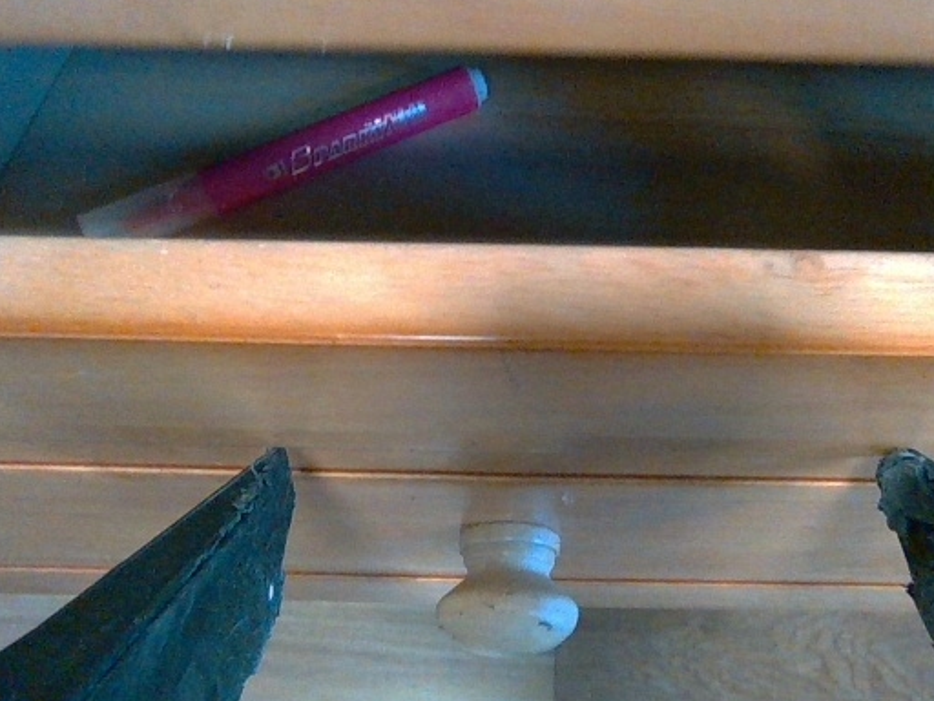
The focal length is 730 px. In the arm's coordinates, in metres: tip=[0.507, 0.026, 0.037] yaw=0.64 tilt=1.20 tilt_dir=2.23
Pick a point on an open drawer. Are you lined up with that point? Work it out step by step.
Open drawer: at (518, 296)
Spot straight below the gripper: (576, 465)
Error right in the picture ~ -0.007 m
Error up in the picture ~ 0.003 m
Picture right, in the arm's axes = (cos(yaw), sin(yaw)) = (cos(0.64), sin(0.64)) = (0.802, 0.597)
Picture up, in the arm's axes = (-sin(yaw), cos(yaw)) = (-0.597, 0.802)
Move = error right * picture right + error up * picture up = -0.007 * (0.802, 0.597) + 0.003 * (-0.597, 0.802) = (-0.007, -0.002) m
New position = tip + move = (0.507, 0.026) + (-0.007, -0.002) = (0.500, 0.024) m
Length of the move = sqrt((-0.007)**2 + (-0.002)**2) = 0.007 m
Lined up (within 0.02 m)? 0.007 < 0.02, so yes
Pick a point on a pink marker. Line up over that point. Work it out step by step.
Pink marker: at (290, 154)
Spot straight below the gripper: (576, 465)
Error right in the picture ~ -0.078 m
Error up in the picture ~ 0.123 m
Picture right, in the arm's axes = (cos(yaw), sin(yaw)) = (cos(0.64), sin(0.64)) = (0.802, 0.597)
Picture up, in the arm's axes = (-sin(yaw), cos(yaw)) = (-0.597, 0.802)
Move = error right * picture right + error up * picture up = -0.078 * (0.802, 0.597) + 0.123 * (-0.597, 0.802) = (-0.136, 0.052) m
New position = tip + move = (0.507, 0.026) + (-0.136, 0.052) = (0.371, 0.078) m
Length of the move = sqrt((-0.136)**2 + 0.052**2) = 0.146 m
Already lined up (within 0.02 m)? 0.146 >= 0.02, so no
